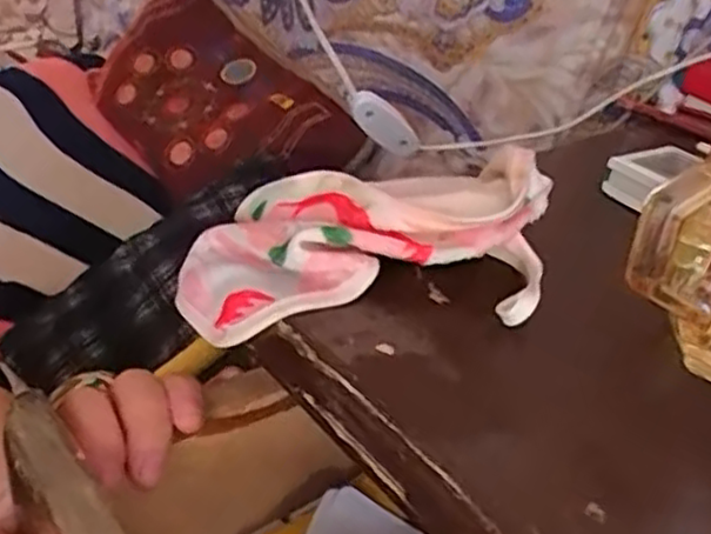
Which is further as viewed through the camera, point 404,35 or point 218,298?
point 404,35

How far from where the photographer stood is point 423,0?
2.241 ft

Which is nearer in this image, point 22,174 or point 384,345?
point 384,345

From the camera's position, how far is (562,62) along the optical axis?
0.601 metres

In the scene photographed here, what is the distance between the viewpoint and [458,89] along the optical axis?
26.44 inches

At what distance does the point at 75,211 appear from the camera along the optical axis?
31.40 inches

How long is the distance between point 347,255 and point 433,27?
1.427 feet

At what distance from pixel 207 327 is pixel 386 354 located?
78mm

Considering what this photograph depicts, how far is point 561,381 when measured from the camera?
0.281m

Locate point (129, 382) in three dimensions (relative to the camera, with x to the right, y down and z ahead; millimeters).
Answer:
(-91, 47, 316)

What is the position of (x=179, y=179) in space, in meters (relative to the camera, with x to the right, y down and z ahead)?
(-0.181, -0.090, 0.804)

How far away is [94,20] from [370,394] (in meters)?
1.113

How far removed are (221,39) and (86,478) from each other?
731 millimetres

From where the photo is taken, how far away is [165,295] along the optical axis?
613 millimetres

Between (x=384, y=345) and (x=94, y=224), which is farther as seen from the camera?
(x=94, y=224)

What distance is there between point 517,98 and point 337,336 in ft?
1.340

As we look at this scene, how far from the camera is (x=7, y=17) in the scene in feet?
4.037

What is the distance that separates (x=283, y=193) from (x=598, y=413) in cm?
15.6

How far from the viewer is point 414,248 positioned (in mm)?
304

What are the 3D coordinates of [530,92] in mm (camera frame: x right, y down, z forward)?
(138, -138, 625)

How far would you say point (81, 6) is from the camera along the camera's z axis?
1.207 meters

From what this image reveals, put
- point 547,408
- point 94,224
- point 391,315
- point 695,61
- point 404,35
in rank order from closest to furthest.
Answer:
point 547,408 < point 391,315 < point 695,61 < point 404,35 < point 94,224

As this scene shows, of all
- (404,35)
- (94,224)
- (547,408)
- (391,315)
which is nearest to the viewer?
(547,408)
